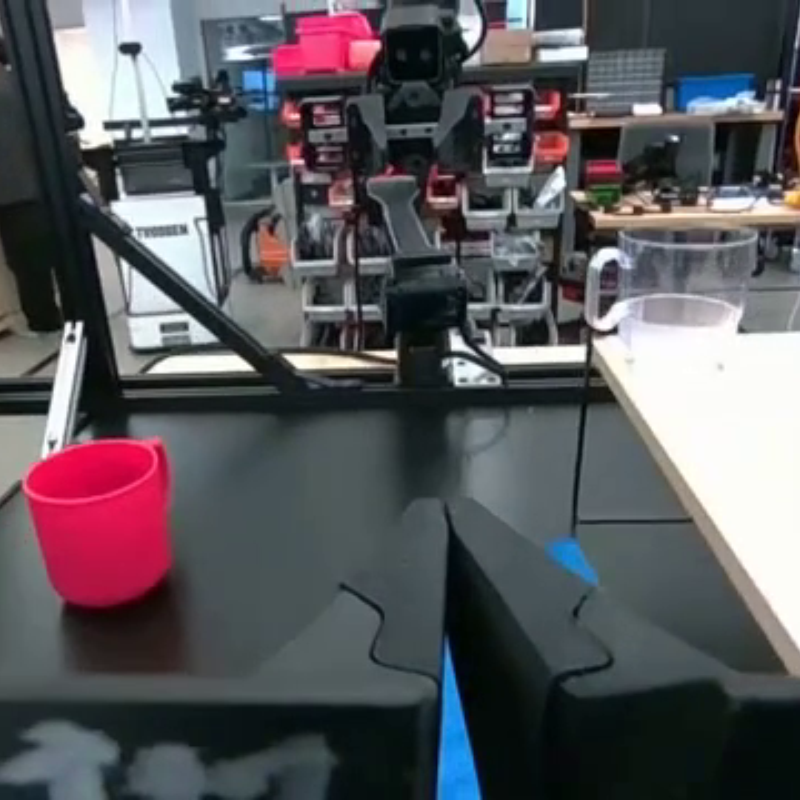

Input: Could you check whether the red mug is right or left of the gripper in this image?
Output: left
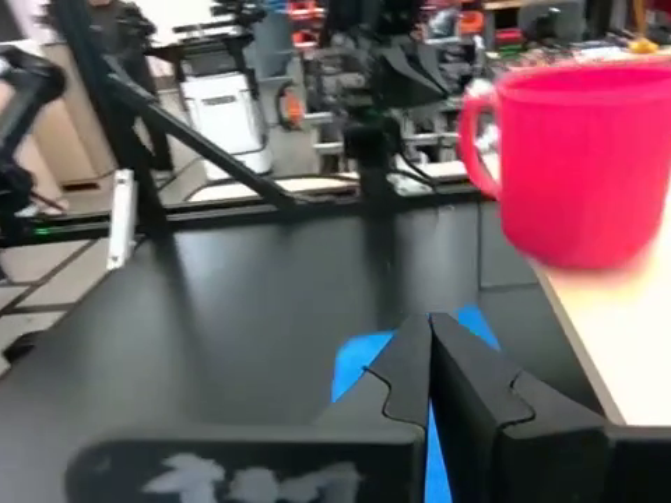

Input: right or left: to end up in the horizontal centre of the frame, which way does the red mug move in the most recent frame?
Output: left
